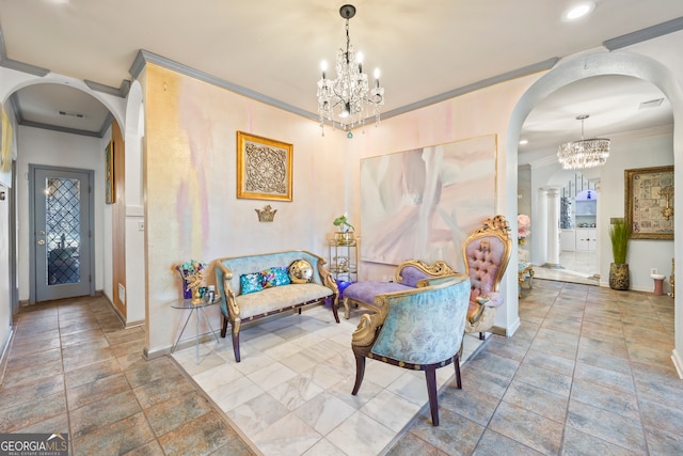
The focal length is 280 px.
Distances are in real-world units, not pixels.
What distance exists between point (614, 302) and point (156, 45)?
6.89 m

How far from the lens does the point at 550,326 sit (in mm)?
3498

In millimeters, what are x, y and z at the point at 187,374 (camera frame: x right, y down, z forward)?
(-1341, 1271, 2438)

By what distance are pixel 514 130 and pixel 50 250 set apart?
7058 mm

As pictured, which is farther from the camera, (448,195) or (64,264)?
(64,264)

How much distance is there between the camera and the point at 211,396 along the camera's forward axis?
83.8 inches

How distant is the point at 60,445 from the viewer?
5.51 feet

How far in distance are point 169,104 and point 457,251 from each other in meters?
3.62

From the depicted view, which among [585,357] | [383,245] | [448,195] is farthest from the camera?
[383,245]

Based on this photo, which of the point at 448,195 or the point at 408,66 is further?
the point at 448,195

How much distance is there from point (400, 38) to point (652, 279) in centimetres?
611

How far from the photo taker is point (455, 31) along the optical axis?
7.73 feet

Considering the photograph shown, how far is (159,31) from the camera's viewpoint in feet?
7.73

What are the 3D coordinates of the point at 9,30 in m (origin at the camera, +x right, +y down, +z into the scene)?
(-2.73, -1.62, 2.30)

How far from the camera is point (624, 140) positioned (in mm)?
5219

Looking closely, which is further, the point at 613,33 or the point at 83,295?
the point at 83,295

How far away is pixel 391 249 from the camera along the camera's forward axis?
4.23m

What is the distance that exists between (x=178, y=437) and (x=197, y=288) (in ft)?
4.40

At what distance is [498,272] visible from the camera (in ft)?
9.72

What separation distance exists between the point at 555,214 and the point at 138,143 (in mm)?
9544

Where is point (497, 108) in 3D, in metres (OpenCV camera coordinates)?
(1.77, -1.35, 3.17)

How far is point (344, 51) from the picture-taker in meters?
2.42

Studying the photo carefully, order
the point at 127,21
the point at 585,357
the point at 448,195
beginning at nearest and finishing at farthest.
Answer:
the point at 127,21 < the point at 585,357 < the point at 448,195
